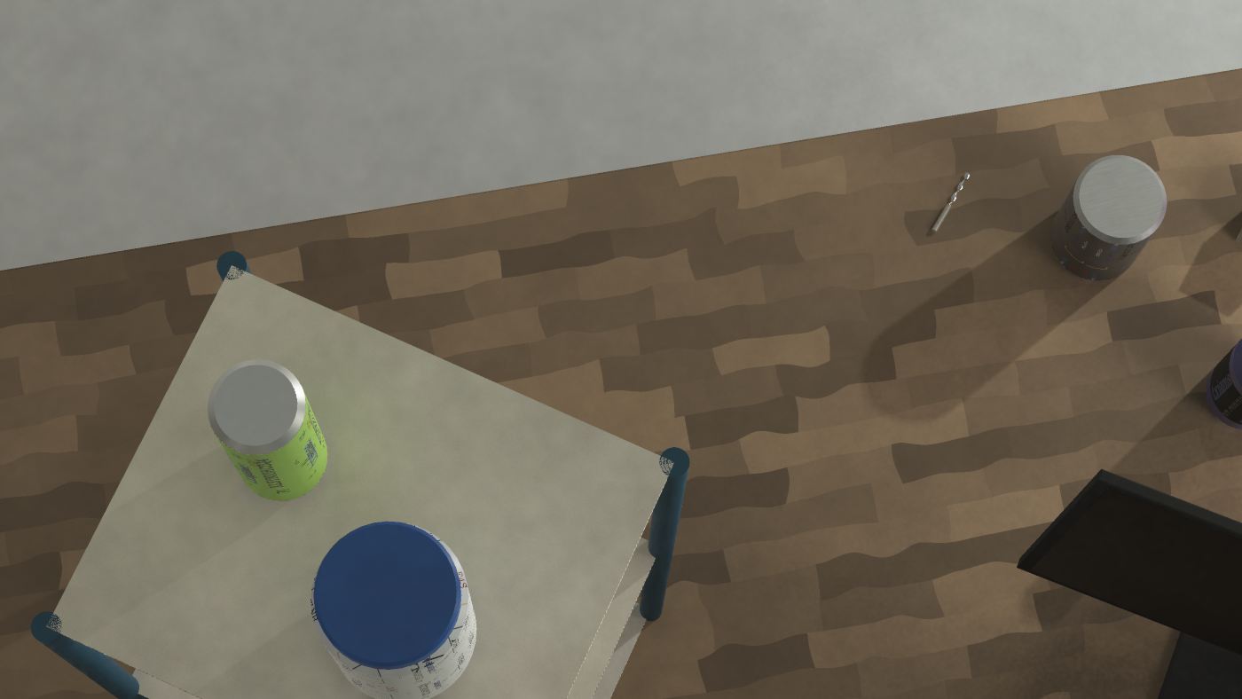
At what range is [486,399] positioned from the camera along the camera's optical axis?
1.550m

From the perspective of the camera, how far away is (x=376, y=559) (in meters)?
1.384

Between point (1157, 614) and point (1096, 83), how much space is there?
1216 mm

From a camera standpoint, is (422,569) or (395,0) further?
(395,0)

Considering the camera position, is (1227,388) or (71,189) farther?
(71,189)

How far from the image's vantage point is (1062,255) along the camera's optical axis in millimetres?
2135

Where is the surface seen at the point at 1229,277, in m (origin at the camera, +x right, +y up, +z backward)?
(0.501, 0.060, -2.154)

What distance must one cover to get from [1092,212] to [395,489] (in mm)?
744

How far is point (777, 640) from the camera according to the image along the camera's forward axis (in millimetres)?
2072

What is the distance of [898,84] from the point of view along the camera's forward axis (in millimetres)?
3024

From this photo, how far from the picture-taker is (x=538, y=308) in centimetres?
213.8

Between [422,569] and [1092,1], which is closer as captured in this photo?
[422,569]

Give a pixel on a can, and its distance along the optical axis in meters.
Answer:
[268,429], 1.406 meters

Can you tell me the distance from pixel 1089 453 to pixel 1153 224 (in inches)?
7.76

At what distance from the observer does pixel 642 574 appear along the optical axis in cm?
180.1

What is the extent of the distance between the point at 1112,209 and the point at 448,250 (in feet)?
1.762

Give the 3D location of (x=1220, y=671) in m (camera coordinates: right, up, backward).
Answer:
(0.472, -0.254, -2.061)

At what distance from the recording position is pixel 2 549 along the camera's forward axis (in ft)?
6.829
